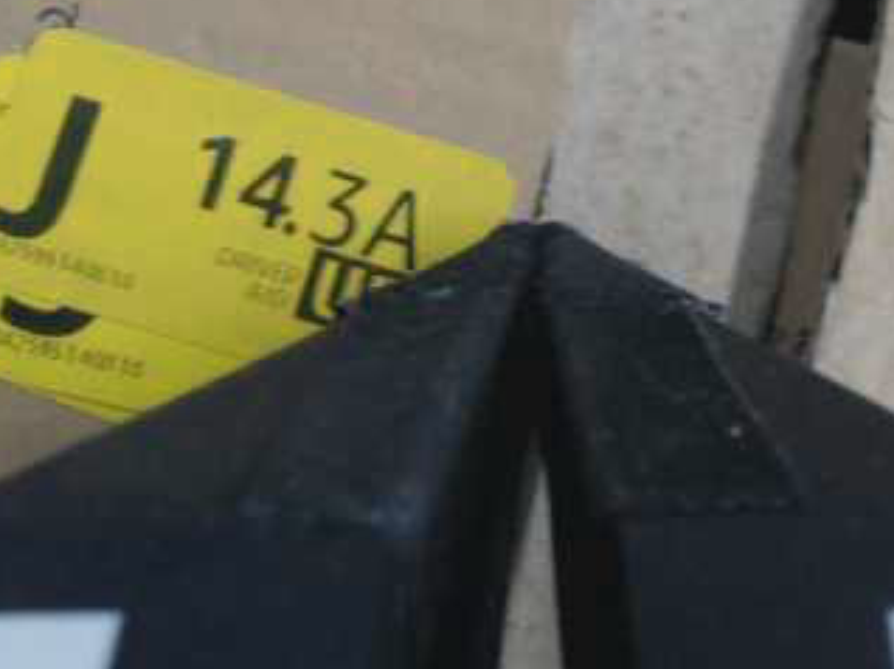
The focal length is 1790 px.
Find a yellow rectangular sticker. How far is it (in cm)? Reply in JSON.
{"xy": [203, 209], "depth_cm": 15.1}
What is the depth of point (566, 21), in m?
0.16
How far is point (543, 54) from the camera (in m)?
0.16
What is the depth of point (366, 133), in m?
0.15
